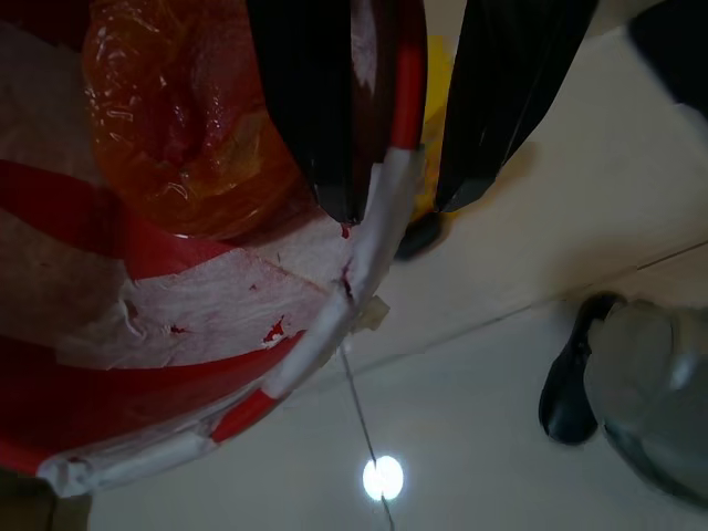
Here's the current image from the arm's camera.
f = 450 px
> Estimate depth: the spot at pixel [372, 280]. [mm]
Approximately 85 millimeters.
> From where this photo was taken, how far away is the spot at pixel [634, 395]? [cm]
Depth: 24.7 centimeters.
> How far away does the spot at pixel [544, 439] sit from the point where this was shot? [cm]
It's about 57.8 centimeters away.
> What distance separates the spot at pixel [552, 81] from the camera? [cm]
That's 6.9 centimeters.
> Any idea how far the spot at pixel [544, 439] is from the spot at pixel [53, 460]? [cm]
It's about 60.3 centimeters.
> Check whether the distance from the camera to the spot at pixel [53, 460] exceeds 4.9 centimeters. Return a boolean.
True
